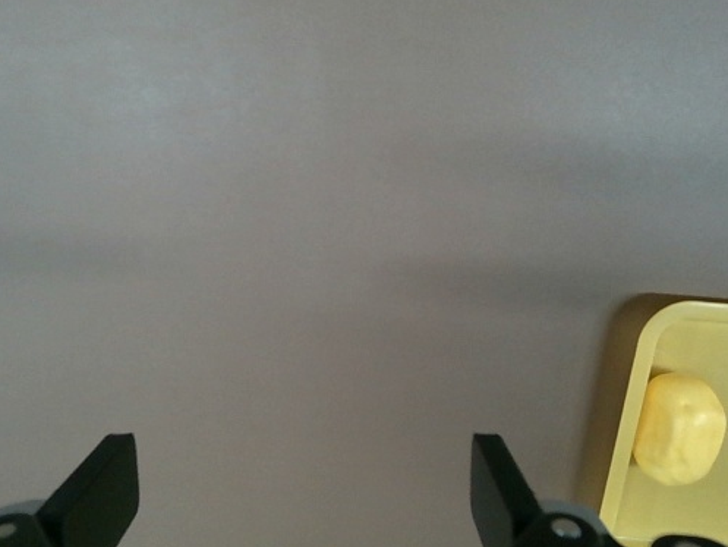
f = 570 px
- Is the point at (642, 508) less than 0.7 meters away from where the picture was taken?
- yep
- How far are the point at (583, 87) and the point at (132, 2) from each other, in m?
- around 0.341 meters
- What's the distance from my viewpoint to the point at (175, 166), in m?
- around 0.438 meters
